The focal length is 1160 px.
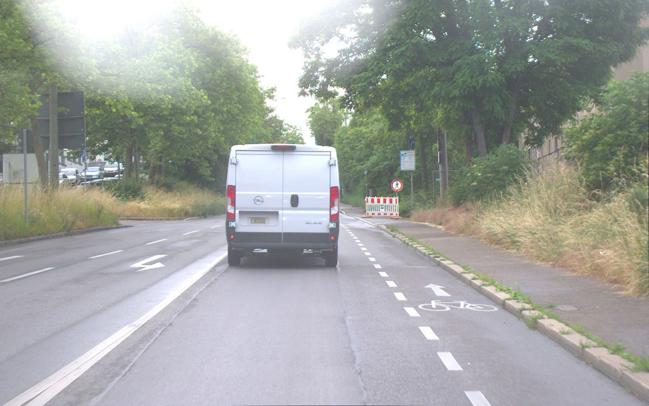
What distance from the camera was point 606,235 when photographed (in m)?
19.2

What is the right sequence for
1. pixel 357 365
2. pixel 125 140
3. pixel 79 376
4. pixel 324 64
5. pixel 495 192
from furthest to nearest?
1. pixel 125 140
2. pixel 324 64
3. pixel 495 192
4. pixel 357 365
5. pixel 79 376

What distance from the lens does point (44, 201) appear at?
1413 inches

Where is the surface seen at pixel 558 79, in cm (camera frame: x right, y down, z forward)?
(774, -388, 3804)

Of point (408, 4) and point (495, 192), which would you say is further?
point (408, 4)

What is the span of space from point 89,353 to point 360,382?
2877 millimetres

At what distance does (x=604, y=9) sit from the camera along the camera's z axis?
35.9 metres

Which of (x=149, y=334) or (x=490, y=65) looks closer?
(x=149, y=334)

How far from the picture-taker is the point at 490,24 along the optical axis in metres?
36.8

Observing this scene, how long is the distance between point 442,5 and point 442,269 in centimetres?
1794

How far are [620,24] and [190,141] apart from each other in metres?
29.0

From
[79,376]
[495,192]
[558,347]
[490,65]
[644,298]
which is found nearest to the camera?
[79,376]

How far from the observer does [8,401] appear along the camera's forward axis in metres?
8.09

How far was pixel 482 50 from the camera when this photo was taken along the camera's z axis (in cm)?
3748

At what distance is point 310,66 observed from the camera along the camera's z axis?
41047mm

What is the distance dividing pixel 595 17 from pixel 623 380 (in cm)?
2953

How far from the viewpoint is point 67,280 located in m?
18.0

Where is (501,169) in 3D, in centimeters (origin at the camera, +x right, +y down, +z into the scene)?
(497, -82, 3210)

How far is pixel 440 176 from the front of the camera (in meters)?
59.5

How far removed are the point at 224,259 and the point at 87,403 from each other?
47.1 ft

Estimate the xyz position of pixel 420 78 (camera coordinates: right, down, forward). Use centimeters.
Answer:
(372, -452, 4391)

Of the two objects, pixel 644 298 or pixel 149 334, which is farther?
pixel 644 298

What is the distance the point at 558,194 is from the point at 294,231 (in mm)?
8104
